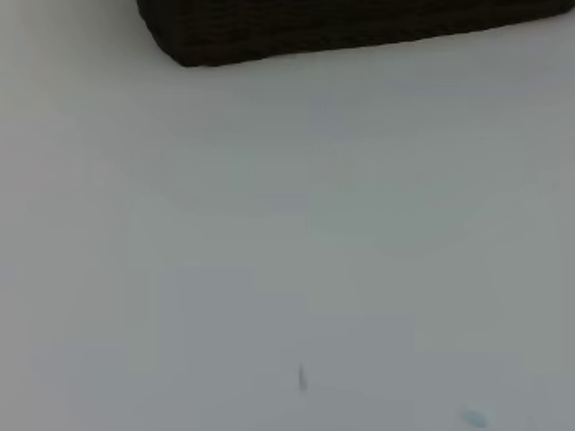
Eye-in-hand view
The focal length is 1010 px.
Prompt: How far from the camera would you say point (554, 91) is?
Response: 52.7 centimeters

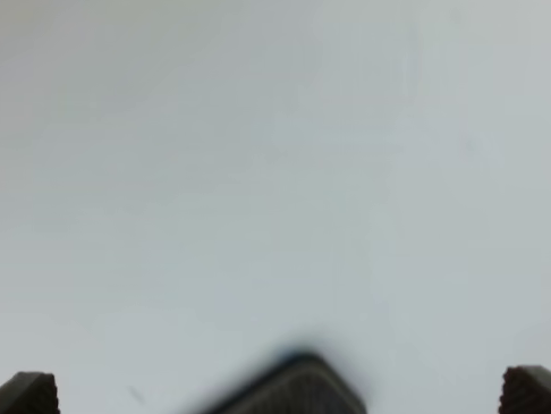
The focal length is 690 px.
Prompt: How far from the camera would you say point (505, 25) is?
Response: 24.4 centimeters

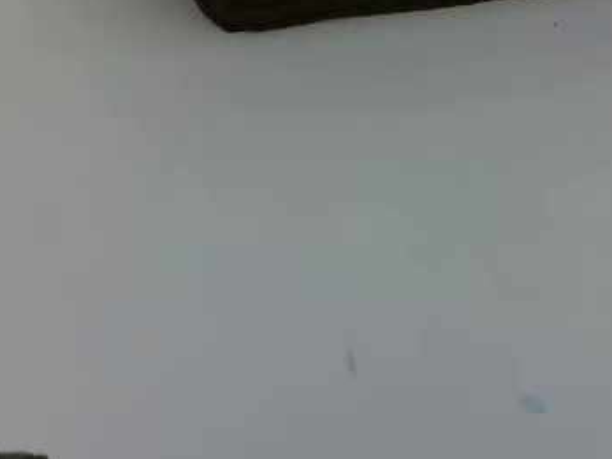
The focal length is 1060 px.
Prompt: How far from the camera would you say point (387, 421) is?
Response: 39.5 centimeters

